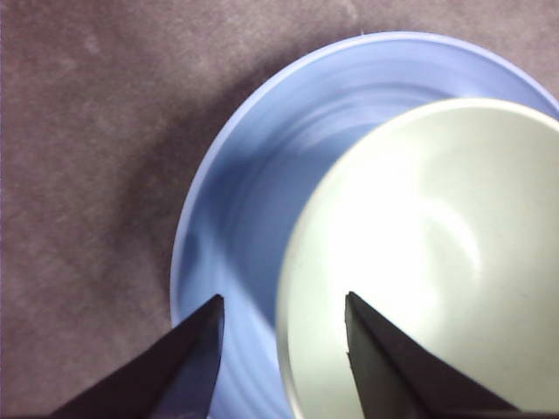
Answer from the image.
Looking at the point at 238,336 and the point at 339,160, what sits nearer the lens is the point at 339,160.
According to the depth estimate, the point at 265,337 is 16.4 cm from the camera.
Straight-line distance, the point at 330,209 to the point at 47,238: 10.9 cm.
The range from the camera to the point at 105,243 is 15.7 cm.
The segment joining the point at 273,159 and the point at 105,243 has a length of 7.5 cm.
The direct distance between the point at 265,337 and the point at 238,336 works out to 1.2 cm.
